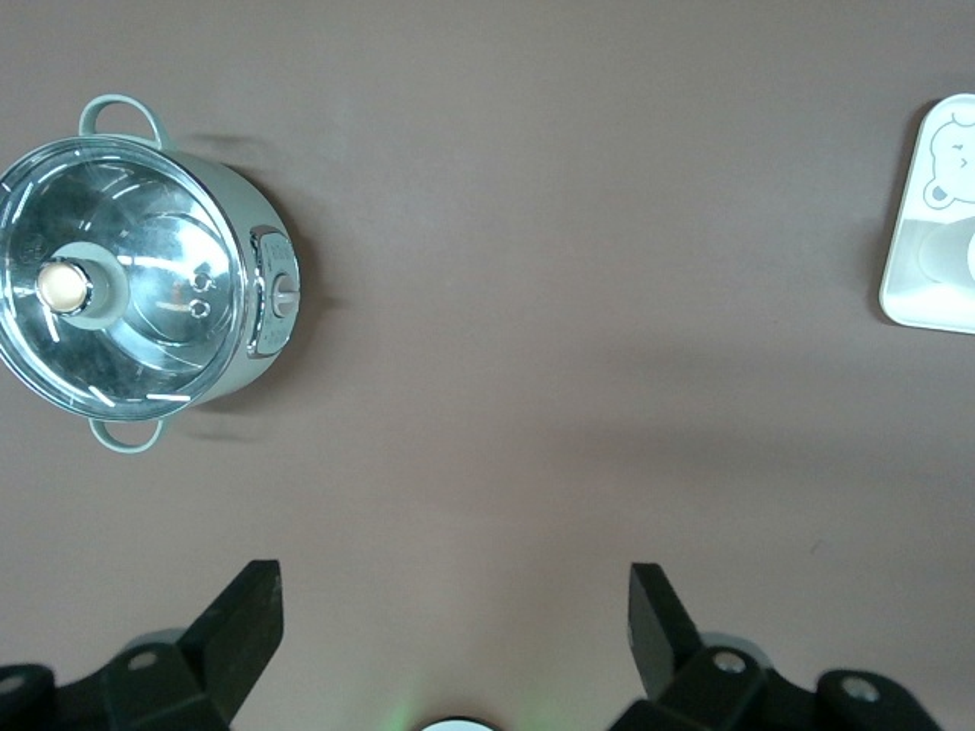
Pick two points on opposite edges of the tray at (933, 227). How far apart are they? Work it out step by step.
Real size ≈ 20.8 cm
Edge pixels: (926, 113), (926, 328)
Size in the image = 328 − 113 = 215 px
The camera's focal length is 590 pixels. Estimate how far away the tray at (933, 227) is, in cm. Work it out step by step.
Distance = focal length × real size ÷ size in the image = 590 × 20.8 ÷ 215 = 57.1 cm
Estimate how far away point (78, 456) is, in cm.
67.3
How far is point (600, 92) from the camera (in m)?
0.58
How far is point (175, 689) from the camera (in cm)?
10.1
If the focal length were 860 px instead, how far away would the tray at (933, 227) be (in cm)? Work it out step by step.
Distance = focal length × real size ÷ size in the image = 860 × 20.8 ÷ 215 = 83.2 cm
